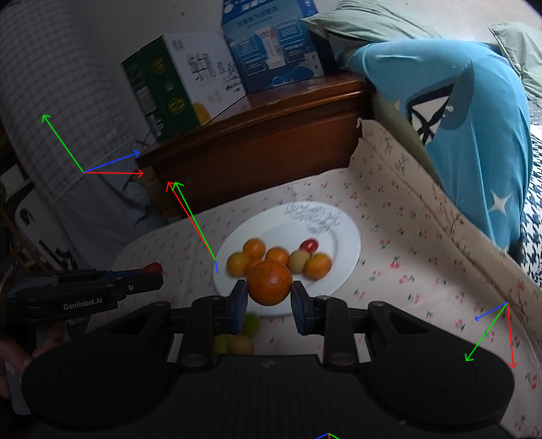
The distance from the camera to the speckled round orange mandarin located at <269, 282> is 14.3 cm.
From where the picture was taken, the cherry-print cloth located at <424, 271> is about 24.3 cm away.
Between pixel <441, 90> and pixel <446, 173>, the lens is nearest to pixel <441, 90>.
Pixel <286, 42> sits 48.5 cm from the camera.
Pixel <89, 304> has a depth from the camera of 14.4 cm.
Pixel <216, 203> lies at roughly 54.7 cm from the camera.
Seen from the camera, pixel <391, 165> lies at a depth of 32.5 cm.
